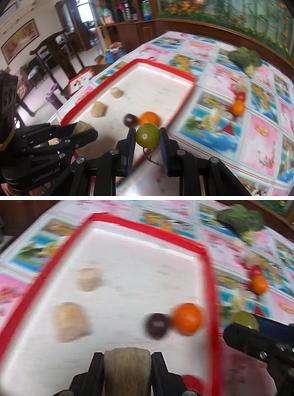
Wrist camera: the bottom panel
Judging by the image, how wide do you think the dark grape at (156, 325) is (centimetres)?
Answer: Just about 2.7 centimetres.
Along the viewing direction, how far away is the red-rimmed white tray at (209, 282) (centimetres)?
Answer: It's about 24.9 centimetres away.
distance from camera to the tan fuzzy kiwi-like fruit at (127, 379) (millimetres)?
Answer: Estimated at 99 millimetres.
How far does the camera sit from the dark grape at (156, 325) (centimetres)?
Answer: 18.9 centimetres, roughly.
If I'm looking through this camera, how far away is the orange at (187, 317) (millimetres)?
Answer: Close to 194 millimetres.
